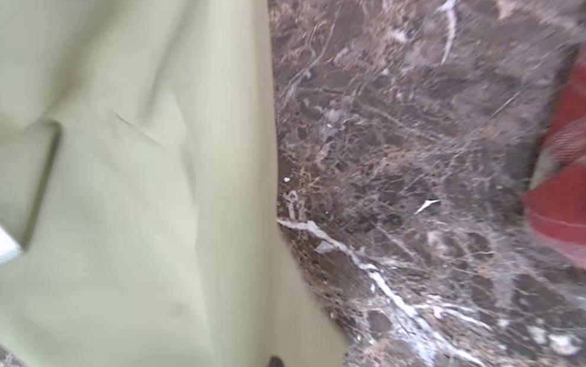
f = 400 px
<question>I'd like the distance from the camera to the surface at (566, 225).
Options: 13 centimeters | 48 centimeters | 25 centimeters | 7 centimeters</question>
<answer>25 centimeters</answer>
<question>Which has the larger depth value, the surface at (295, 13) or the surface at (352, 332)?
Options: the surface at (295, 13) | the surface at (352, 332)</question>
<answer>the surface at (295, 13)</answer>
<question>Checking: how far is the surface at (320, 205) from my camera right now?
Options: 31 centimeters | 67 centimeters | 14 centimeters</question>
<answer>31 centimeters</answer>
